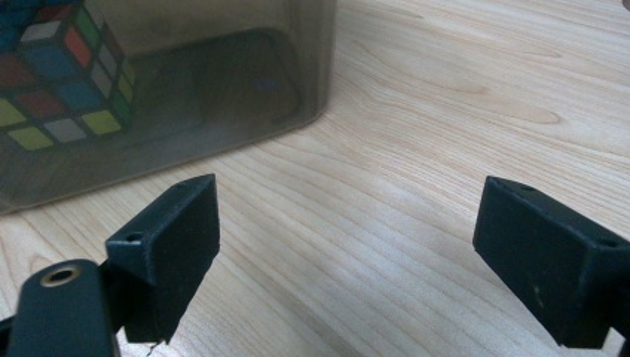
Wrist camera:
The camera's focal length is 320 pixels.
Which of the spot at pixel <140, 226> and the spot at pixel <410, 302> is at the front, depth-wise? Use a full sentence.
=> For the spot at pixel <140, 226> versus the spot at pixel <410, 302>, closer to the camera is the spot at pixel <140, 226>.
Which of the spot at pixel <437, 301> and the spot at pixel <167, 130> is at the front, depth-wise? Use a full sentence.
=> For the spot at pixel <437, 301> versus the spot at pixel <167, 130>, closer to the camera is the spot at pixel <437, 301>.
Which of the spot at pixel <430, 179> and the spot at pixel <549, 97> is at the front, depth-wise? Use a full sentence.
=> For the spot at pixel <430, 179> versus the spot at pixel <549, 97>, closer to the camera is the spot at pixel <430, 179>.
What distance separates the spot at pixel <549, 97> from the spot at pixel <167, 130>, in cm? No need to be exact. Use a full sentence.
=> Measured point to point, the spot at pixel <549, 97> and the spot at pixel <167, 130> are 22 centimetres apart.
